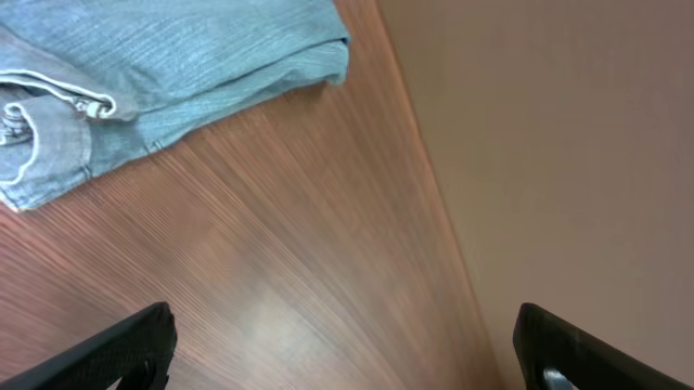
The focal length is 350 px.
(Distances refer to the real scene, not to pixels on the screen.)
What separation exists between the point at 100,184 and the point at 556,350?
11.34 inches

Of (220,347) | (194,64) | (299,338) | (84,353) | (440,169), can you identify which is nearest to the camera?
(84,353)

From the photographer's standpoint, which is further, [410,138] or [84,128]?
[410,138]

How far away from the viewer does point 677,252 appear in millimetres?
348

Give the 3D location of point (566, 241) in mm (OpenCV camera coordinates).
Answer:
(277, 57, 442)

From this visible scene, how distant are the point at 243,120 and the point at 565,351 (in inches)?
11.58

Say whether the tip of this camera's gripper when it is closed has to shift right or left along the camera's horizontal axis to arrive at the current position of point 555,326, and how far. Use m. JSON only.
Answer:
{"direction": "right", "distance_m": 0.048}

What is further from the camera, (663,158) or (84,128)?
(663,158)

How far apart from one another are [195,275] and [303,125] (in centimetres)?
17.5

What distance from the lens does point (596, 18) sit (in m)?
0.26

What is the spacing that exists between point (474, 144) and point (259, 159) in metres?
0.26

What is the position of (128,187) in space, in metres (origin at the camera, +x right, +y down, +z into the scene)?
(-0.166, -0.006, 0.264)

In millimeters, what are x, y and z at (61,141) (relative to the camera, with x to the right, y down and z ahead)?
(-147, -28, 179)

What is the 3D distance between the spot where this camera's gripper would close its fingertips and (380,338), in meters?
0.47

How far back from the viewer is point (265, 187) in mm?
343

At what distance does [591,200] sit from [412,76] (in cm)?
24.3

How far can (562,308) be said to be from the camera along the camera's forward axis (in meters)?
0.55

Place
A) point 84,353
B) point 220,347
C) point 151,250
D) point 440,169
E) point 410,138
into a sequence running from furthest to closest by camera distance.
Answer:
point 440,169 → point 410,138 → point 220,347 → point 151,250 → point 84,353

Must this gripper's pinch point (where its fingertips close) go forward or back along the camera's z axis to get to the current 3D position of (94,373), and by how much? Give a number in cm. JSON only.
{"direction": "back", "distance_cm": 2.9}

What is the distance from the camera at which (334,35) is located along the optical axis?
0.27 meters

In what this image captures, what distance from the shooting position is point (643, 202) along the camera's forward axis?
33.4 cm

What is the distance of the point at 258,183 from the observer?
1.106ft

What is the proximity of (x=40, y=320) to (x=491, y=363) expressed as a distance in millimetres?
923

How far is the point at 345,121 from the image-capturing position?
392 mm

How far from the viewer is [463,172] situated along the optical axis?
48.6cm

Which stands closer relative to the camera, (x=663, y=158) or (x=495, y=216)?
(x=663, y=158)

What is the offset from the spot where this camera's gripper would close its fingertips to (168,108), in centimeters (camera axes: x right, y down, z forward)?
(-11.5, -9.1, 13.2)
